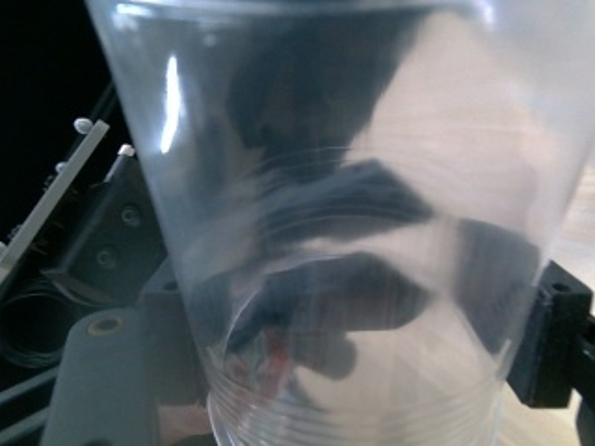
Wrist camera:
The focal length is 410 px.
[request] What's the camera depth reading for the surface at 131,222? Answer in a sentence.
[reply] The surface at 131,222 has a depth from the camera of 16.3 cm.
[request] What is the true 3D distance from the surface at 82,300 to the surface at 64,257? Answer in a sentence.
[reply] Measured point to point, the surface at 82,300 and the surface at 64,257 are 1.8 cm apart.
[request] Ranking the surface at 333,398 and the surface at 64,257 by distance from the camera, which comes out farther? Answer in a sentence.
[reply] From the camera's viewpoint, the farther of the surface at 333,398 and the surface at 64,257 is the surface at 64,257.
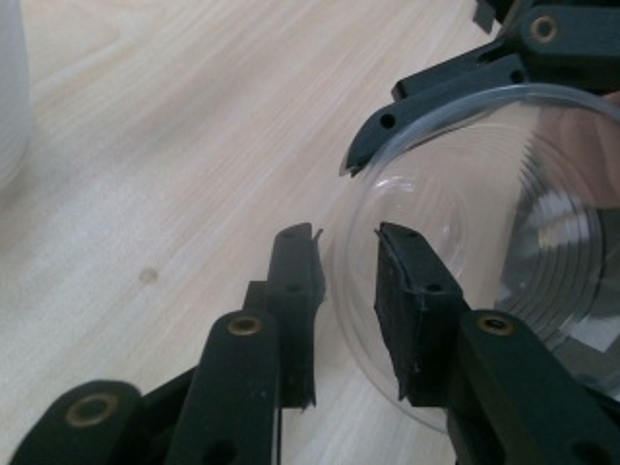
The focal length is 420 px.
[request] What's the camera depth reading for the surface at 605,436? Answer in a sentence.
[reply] The surface at 605,436 has a depth from the camera of 4.6 cm.
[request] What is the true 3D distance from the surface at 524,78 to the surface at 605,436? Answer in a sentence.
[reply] Measured point to point, the surface at 524,78 and the surface at 605,436 are 6.7 cm apart.
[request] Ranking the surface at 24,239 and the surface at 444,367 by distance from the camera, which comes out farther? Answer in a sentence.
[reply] From the camera's viewpoint, the farther of the surface at 24,239 and the surface at 444,367 is the surface at 24,239.
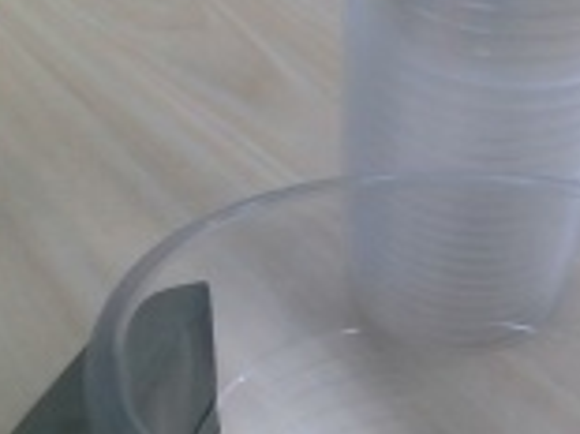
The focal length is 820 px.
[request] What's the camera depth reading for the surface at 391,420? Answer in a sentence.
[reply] The surface at 391,420 has a depth from the camera of 19.9 cm.
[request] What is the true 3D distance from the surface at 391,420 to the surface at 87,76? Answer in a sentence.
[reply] Measured point to point, the surface at 391,420 and the surface at 87,76 are 19.5 cm apart.
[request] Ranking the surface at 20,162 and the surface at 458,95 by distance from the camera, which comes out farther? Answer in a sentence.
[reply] From the camera's viewpoint, the farther of the surface at 20,162 and the surface at 458,95 is the surface at 20,162.
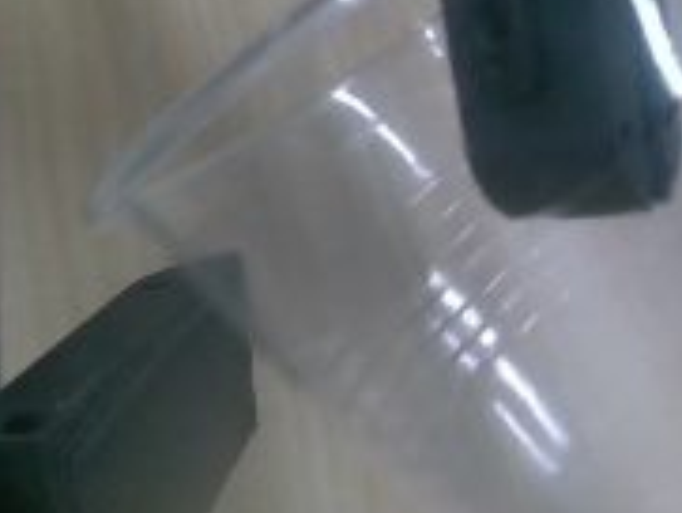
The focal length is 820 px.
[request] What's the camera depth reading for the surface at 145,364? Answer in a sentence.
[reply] The surface at 145,364 has a depth from the camera of 8.0 cm.
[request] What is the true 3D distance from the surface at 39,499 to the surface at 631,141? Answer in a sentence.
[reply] Measured point to point, the surface at 39,499 and the surface at 631,141 are 7.1 cm apart.
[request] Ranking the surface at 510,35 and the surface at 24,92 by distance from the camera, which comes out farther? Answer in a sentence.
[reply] From the camera's viewpoint, the farther of the surface at 510,35 and the surface at 24,92 is the surface at 24,92.
